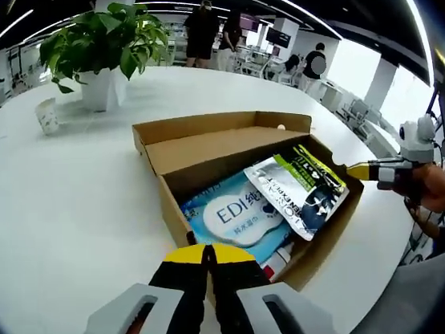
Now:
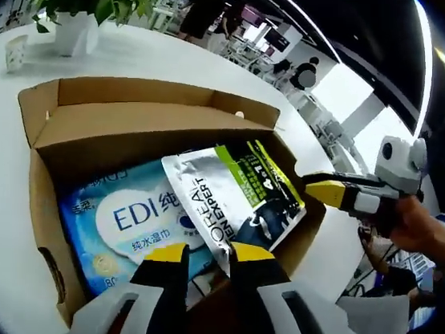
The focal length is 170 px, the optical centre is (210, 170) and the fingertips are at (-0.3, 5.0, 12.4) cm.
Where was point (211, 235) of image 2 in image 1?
[285, 213]
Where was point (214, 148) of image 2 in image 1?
[273, 157]
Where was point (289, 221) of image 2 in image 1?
[337, 199]
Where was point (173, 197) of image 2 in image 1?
[254, 195]
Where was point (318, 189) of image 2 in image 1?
[354, 170]
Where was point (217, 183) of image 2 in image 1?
[281, 180]
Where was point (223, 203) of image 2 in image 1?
[288, 192]
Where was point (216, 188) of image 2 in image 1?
[282, 183]
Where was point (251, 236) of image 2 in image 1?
[311, 212]
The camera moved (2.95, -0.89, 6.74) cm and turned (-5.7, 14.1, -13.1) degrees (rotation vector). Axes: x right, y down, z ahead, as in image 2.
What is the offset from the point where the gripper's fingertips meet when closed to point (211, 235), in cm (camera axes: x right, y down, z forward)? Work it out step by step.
Match in image 1: (285, 213)
Lens distortion: too large to triangulate
Depth ≈ 12.5 cm
Right of the camera ≈ 0.1 cm
Down from the camera ≈ 5.1 cm
Offset = (right, down, depth) - fingertips = (0.1, 5.1, 12.5) - (-0.3, 5.0, 12.4) = (0.4, 0.1, 0.1) cm
Would closing now pinch that exact spot? yes
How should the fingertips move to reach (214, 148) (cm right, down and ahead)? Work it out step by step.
Match in image 1: (273, 157)
Lens distortion: too large to triangulate
Depth ≈ 17.7 cm
Right of the camera = (x - centre x) * depth / focal length = (214 - 210) * 17.7 / 170 = 0.4 cm
Down from the camera = (y - centre y) * depth / focal length = (148 - 170) * 17.7 / 170 = -2.3 cm
Offset = (right, down, depth) - fingertips = (0.4, -2.3, 17.7) - (-0.3, 5.0, 12.4) = (0.7, -7.3, 5.3) cm
Would closing now pinch that exact spot? no
